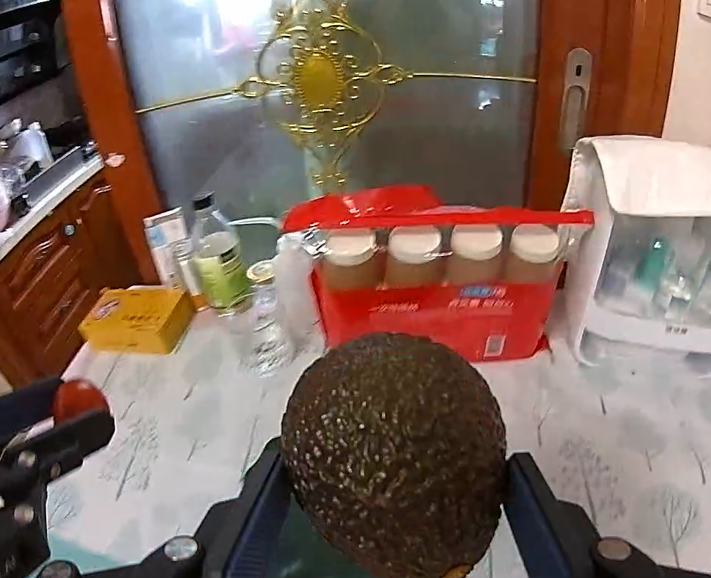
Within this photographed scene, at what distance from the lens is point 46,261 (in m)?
1.325

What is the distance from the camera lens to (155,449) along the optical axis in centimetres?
50.5

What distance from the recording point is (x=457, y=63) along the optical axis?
0.539 meters

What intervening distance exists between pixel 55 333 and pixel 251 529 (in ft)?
5.485

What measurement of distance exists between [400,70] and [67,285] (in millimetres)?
1467

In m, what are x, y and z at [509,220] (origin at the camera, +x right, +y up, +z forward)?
(0.159, 0.074, 0.445)

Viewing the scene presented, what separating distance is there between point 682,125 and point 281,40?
57.1cm

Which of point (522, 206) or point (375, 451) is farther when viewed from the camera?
point (522, 206)

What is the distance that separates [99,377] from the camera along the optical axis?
61.9 centimetres

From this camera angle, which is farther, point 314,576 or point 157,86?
point 157,86

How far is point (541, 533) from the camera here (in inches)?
2.98

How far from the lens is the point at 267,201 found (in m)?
0.714

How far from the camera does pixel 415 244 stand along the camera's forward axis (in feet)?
1.516

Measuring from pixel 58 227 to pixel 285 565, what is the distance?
1531mm

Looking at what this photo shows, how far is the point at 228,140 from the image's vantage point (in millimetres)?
656

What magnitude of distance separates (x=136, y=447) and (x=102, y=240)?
1.430 metres

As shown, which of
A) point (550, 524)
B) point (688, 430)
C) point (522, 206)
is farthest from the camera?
point (522, 206)

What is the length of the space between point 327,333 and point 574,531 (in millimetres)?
507

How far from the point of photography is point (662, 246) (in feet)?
1.407

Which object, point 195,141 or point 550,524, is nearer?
point 550,524

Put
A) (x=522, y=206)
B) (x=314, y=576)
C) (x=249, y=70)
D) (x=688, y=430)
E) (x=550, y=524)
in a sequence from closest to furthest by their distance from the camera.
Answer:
(x=550, y=524)
(x=314, y=576)
(x=688, y=430)
(x=249, y=70)
(x=522, y=206)

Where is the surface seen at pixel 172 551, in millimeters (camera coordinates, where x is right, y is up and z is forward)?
(-36, -48, 69)

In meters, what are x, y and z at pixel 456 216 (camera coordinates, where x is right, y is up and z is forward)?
(0.103, 0.076, 0.451)
